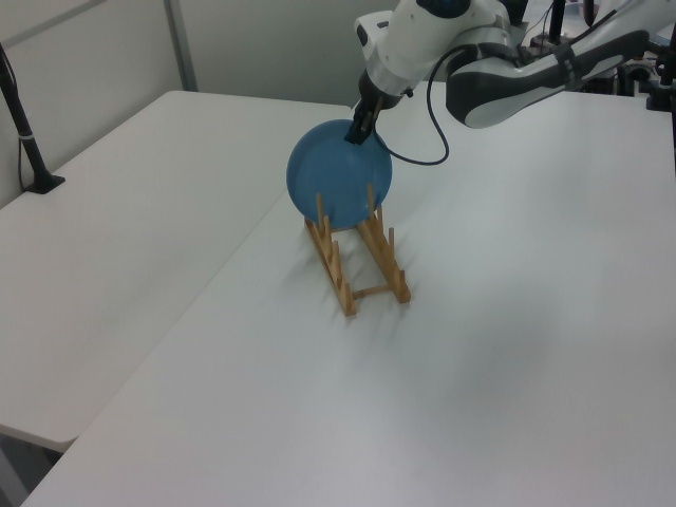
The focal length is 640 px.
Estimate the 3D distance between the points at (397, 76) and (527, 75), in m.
0.184
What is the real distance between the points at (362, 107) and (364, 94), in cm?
4.8
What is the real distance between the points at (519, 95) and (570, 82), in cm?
7.0
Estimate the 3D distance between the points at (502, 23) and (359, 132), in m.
0.276
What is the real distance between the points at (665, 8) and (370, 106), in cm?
42.5
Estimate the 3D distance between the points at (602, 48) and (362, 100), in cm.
37.8
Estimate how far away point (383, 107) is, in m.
1.016
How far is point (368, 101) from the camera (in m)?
1.015
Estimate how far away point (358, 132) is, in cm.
104.9
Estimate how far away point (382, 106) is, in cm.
101.2
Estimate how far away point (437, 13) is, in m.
0.814
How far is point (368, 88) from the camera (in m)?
0.994
